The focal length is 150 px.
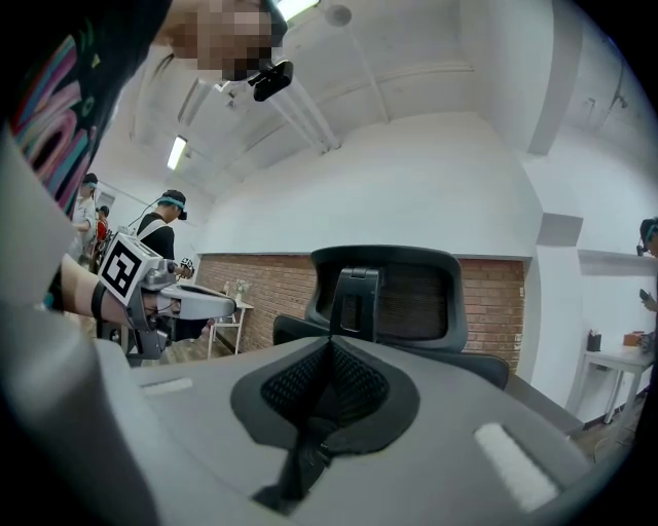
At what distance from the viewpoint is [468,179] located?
84.2 cm

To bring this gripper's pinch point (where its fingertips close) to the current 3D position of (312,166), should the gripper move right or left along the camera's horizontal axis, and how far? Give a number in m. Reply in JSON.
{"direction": "left", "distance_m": 0.248}

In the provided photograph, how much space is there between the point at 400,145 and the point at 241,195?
2.84 meters

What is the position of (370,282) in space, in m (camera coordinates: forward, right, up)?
(0.201, 0.051, -0.028)

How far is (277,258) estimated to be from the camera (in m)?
1.76

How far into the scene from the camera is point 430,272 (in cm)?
22.6

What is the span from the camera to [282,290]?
5.203 ft

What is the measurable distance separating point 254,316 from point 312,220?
131.4 cm

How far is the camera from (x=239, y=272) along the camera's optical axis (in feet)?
6.89

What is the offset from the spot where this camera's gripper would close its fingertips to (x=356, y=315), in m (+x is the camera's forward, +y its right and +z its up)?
(0.094, 0.039, -0.021)

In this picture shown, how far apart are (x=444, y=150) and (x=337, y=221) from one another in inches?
45.15

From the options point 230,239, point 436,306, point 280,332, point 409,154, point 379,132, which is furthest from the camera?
point 230,239

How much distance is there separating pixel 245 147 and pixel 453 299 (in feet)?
10.03

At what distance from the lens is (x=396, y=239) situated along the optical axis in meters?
1.05

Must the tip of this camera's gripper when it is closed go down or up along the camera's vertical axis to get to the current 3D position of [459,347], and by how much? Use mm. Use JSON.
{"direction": "down", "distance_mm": 90}

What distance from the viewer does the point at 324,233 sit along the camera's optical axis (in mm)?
1406

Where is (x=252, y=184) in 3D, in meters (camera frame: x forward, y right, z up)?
(2.540, -1.493, 1.438)

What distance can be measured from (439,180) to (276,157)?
241.9cm

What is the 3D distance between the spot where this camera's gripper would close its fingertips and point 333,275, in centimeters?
21.0

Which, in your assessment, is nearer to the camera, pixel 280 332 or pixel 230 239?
pixel 280 332

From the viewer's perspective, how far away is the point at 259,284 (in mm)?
1795

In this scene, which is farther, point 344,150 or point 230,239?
point 230,239

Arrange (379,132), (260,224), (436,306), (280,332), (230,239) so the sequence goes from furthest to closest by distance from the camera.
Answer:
1. (230,239)
2. (260,224)
3. (379,132)
4. (280,332)
5. (436,306)

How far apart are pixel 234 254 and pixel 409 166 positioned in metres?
2.58

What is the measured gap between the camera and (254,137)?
70.52 inches

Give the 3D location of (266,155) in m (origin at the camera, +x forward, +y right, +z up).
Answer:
(2.172, -1.087, 1.756)
